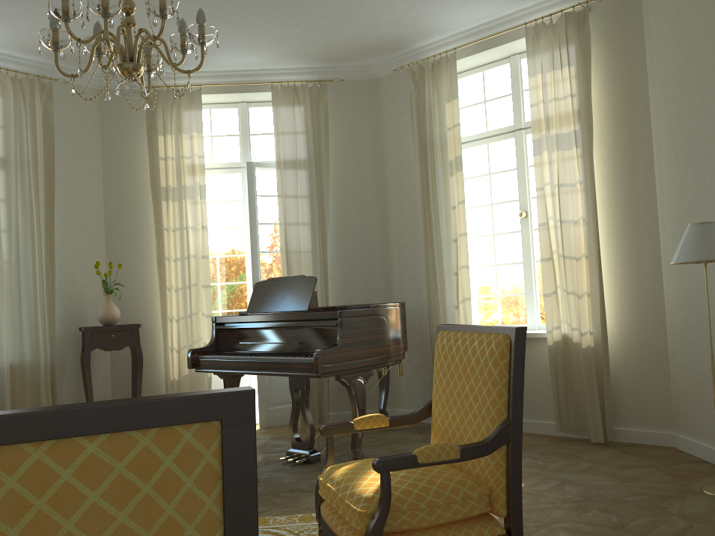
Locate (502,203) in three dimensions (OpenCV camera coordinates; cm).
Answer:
(137, -60, 623)

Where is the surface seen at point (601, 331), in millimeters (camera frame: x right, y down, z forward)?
(1875, 486, 5073)

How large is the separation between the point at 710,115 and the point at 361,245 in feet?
11.3

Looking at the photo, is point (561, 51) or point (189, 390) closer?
point (561, 51)

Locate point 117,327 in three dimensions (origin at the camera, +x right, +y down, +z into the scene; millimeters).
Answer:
(-2219, 552, 6172)

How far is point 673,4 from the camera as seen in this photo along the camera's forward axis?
15.2 feet

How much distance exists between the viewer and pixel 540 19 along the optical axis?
17.8ft

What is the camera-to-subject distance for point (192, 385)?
21.3 ft

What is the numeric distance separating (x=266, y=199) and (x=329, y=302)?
1251 mm

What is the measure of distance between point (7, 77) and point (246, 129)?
2243mm

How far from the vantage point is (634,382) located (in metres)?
5.09

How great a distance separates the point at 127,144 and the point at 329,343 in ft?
11.5

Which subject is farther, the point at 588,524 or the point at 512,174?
the point at 512,174

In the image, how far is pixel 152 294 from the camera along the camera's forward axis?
6.66m

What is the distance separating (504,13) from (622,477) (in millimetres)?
3844

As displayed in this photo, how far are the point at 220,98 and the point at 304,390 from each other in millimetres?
3423

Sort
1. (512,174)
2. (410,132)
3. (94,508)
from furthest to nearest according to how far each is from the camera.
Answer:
(410,132) → (512,174) → (94,508)

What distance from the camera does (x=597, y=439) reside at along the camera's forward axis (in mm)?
5076

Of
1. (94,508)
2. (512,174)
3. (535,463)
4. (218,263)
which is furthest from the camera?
(218,263)

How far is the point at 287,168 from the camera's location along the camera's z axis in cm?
659

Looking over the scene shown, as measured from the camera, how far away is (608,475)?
4.24 m

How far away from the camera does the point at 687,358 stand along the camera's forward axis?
15.3 ft

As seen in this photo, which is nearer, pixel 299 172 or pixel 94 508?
pixel 94 508
